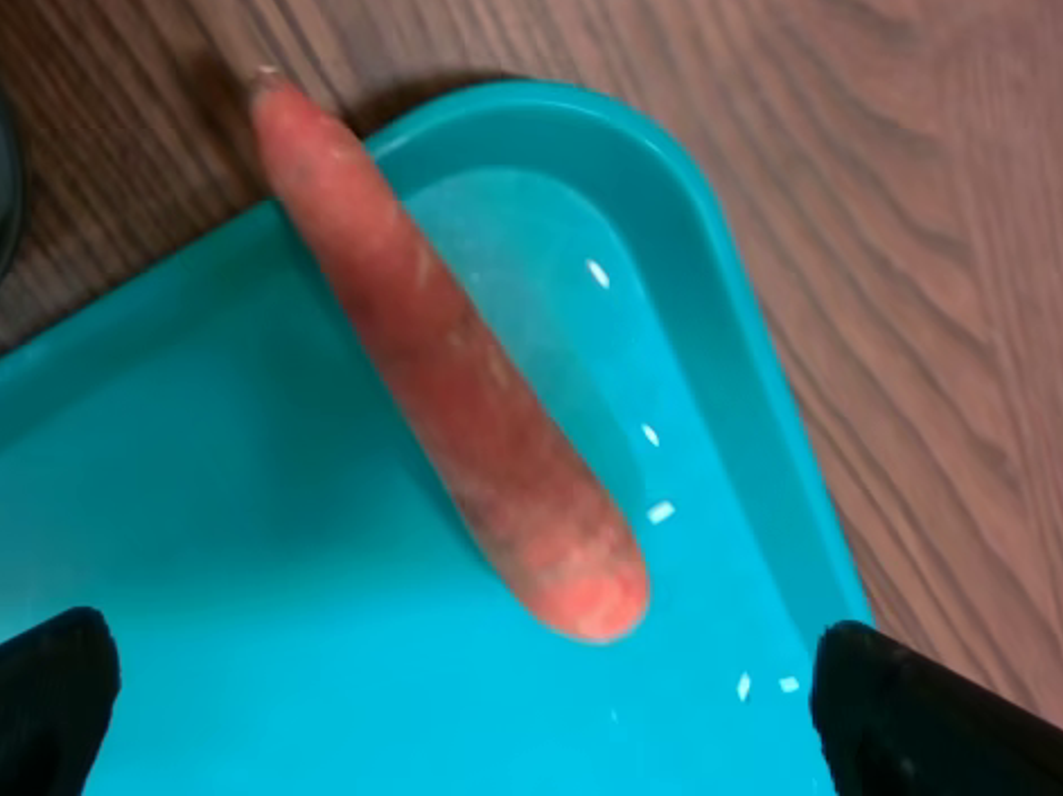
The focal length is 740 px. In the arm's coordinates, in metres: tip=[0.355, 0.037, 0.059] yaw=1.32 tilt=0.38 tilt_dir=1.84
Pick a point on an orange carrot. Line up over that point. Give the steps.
Orange carrot: at (538, 506)
Spot straight below the gripper: (360, 471)
Gap right in the image ≈ 0.029 m
Gap up in the image ≈ 0.000 m
Image right, in the arm's axes = (cos(yaw), sin(yaw)) = (cos(1.32), sin(1.32)) = (0.248, 0.969)
Image up, in the arm's axes = (-sin(yaw), cos(yaw)) = (-0.969, 0.248)
Move = gap right × image right + gap up × image up = 0.029 × (0.248, 0.969) + 0.000 × (-0.969, 0.248) = (0.007, 0.028) m
Goal = tip + move = (0.355, 0.037) + (0.007, 0.028) = (0.362, 0.065) m
Distance to move = √(0.007² + 0.028²) = 0.029 m
Lined up to begin with (within 0.02 m)? 0.029 ≥ 0.02, so no
